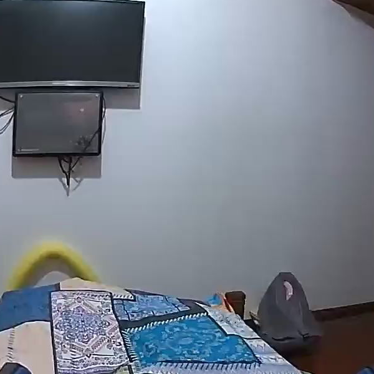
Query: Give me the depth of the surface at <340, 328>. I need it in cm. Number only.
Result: 211.8
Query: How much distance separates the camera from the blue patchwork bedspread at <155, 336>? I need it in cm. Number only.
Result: 82.9
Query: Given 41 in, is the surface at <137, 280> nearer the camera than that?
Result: no
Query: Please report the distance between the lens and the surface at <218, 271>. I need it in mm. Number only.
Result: 1983
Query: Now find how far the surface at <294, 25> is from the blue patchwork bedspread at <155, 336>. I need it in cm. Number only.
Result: 187.7
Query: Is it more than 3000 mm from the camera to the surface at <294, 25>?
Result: no
